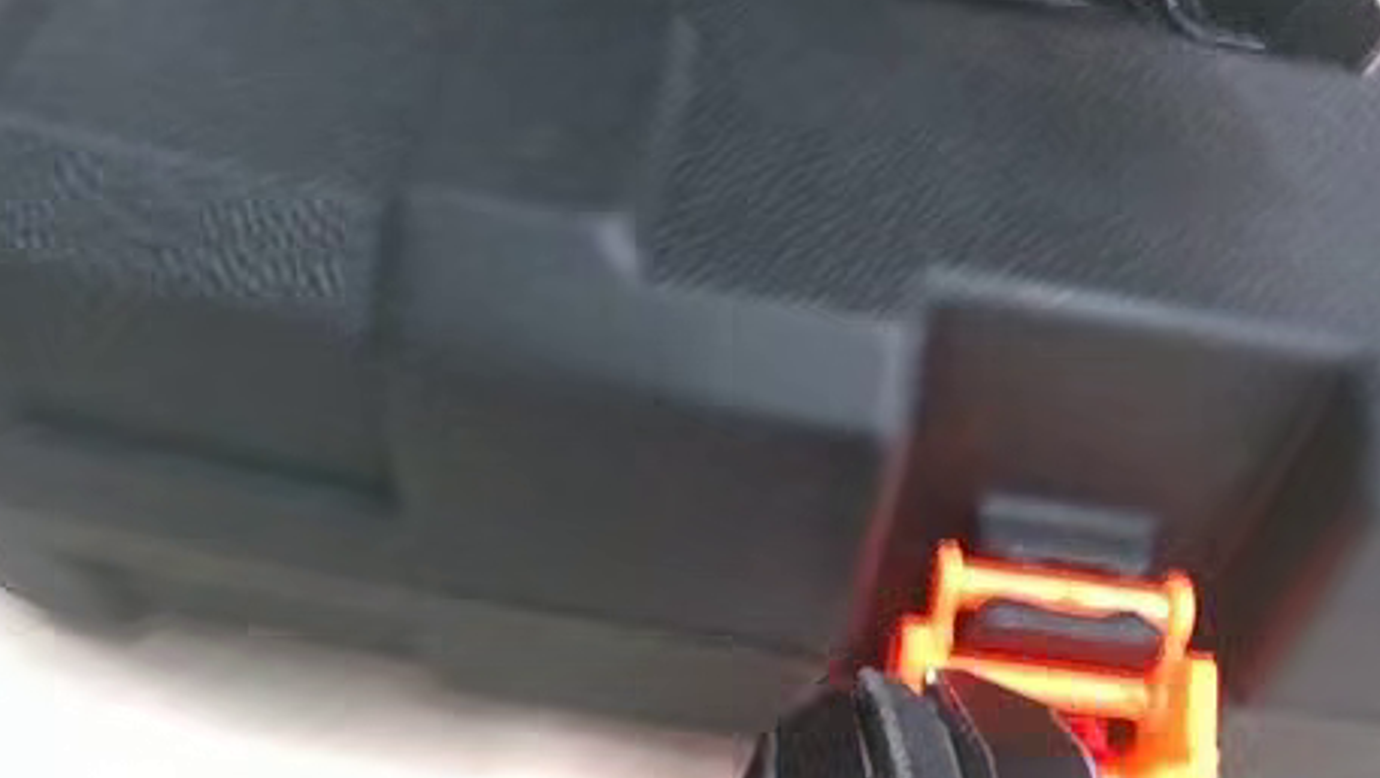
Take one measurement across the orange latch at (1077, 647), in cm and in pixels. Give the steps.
Real span ≈ 2.8 cm
Edge pixels: (936, 566), (1214, 727)
Apparent span = √((1214 − 936)² + (727 − 566)²) = 321 px
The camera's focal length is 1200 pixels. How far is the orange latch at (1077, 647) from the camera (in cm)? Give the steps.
Depth = focal length × real span / apparent span = 1200 × 2.8 / 321 = 10.5 cm
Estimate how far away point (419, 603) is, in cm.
11.1
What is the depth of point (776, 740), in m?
0.08
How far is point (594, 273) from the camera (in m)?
0.09
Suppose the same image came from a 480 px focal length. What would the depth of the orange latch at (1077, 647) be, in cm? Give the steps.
Depth = focal length × real span / apparent span = 480 × 2.8 / 321 = 4.2 cm
